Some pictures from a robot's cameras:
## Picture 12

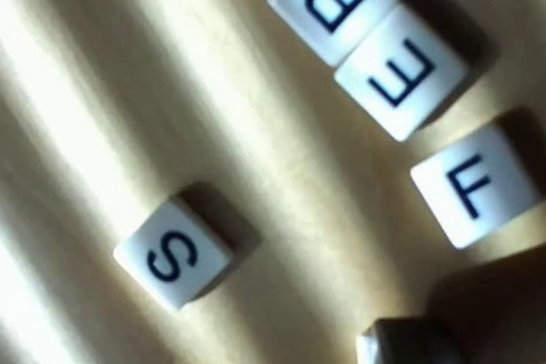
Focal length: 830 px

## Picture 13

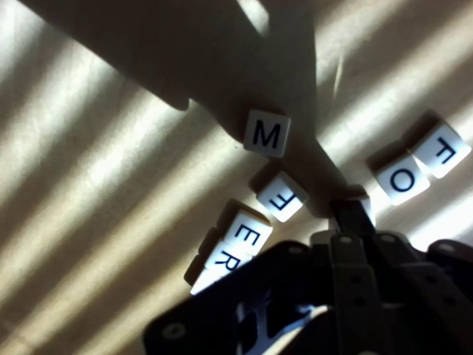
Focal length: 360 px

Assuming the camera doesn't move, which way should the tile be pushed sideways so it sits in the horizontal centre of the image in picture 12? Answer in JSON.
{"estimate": "left"}
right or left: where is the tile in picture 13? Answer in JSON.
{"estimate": "right"}
